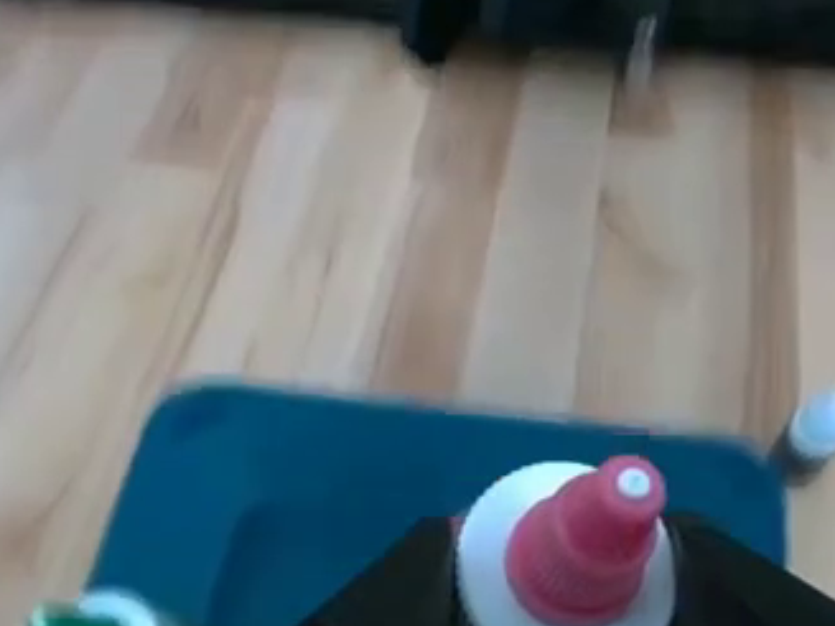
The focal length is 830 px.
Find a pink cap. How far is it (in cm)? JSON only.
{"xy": [584, 535], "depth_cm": 8.3}
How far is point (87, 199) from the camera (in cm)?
38.1
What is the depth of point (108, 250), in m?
0.366
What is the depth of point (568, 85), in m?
0.415
